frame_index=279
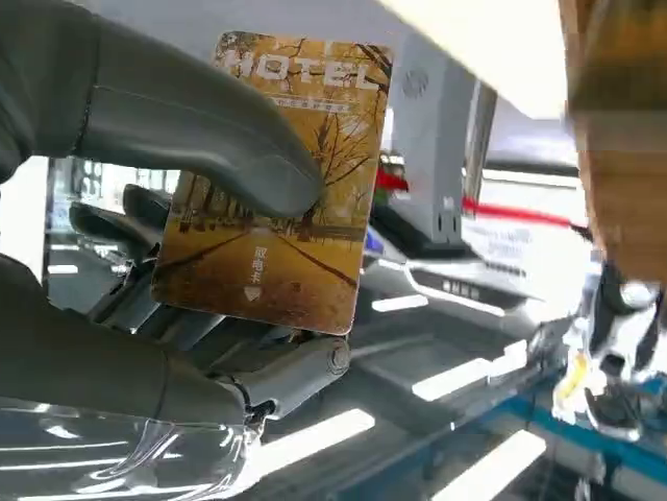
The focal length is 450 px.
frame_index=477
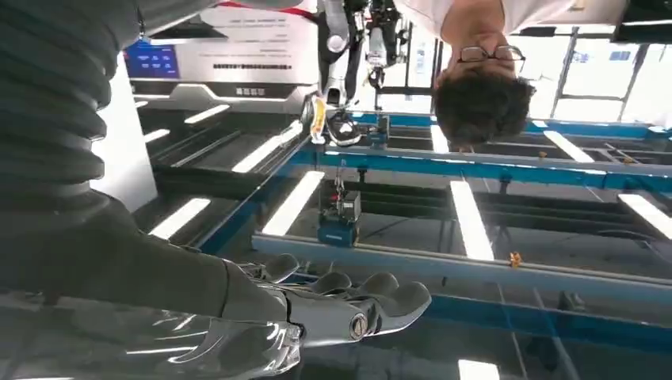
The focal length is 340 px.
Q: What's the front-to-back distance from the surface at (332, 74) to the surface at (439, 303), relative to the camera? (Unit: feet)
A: Around 1.1ft.
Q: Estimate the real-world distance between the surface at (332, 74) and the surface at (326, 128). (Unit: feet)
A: Around 1.5ft.
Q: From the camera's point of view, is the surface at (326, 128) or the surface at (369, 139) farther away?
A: The surface at (369, 139).
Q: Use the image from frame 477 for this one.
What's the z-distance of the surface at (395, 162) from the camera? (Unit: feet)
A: Around 14.2ft.
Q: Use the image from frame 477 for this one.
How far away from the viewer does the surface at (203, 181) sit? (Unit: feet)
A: Around 12.7ft.
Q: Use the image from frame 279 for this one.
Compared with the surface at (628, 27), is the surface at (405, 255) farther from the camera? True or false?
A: True.
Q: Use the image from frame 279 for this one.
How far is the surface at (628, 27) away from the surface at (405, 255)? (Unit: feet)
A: Around 4.1ft.
